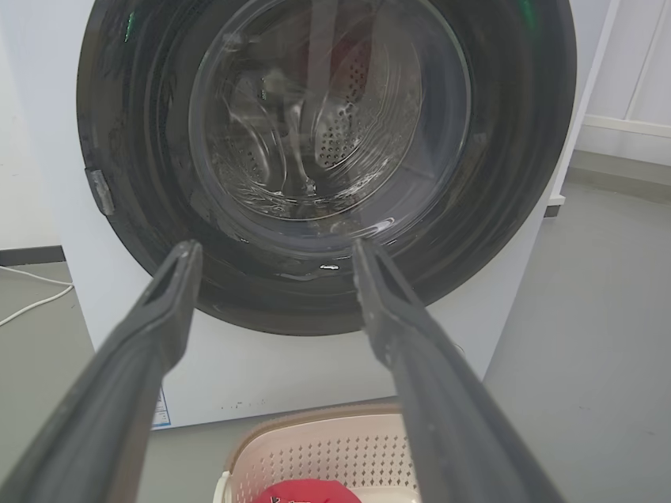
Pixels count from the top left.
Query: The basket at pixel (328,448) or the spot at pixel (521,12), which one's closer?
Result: The spot at pixel (521,12), it seems.
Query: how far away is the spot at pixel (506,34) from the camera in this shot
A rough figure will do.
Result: Around 387 mm.
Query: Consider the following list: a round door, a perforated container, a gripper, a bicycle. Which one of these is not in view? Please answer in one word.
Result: Bicycle
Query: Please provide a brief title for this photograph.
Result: Gripper Facing a Front-Loading Machine
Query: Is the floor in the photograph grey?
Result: Yes, the floor is grey.
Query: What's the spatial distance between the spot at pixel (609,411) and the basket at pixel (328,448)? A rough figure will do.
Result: 516 mm or so.
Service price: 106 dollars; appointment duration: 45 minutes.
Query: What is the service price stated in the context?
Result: The stated service price is 106 dollars.
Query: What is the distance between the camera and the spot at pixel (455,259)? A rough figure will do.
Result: Maybe 510 mm.
